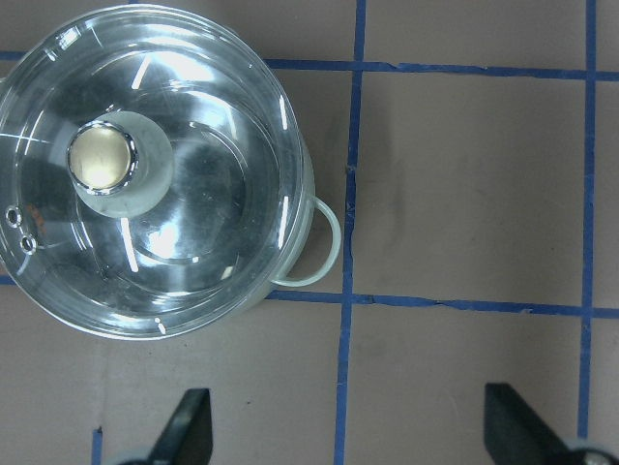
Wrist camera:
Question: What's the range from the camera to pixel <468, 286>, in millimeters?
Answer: 447 mm.

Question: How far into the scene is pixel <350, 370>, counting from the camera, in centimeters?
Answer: 45 cm.

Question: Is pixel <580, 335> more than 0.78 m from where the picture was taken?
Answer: No.

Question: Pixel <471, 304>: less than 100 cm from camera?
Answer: Yes.

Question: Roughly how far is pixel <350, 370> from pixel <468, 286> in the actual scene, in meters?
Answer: 0.14 m.

